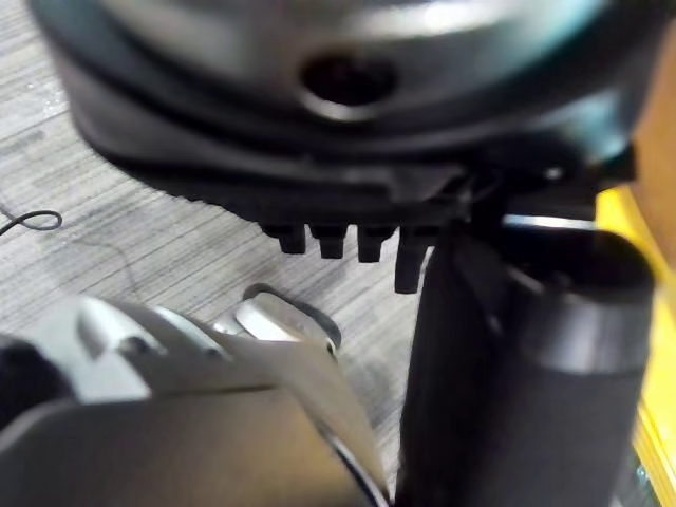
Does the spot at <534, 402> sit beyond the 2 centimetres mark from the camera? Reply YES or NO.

YES.

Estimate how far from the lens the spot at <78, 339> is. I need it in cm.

Looks like 7.1 centimetres.

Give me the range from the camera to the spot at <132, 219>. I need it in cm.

The spot at <132, 219> sits about 56.1 centimetres away.

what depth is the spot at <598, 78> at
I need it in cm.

Depth: 4.0 centimetres.

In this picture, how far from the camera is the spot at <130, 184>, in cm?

It's 55.8 centimetres away.

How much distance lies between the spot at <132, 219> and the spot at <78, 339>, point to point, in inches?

Close to 23.6 inches.

